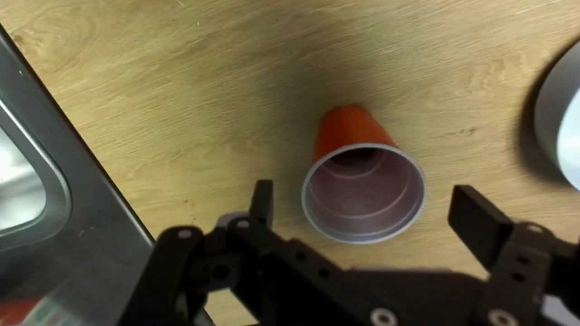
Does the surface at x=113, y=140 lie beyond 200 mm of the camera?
yes
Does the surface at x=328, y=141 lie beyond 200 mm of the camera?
yes
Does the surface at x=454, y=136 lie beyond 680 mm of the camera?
no
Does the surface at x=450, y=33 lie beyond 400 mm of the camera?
no
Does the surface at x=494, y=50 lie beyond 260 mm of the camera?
yes
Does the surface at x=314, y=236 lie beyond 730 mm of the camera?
no
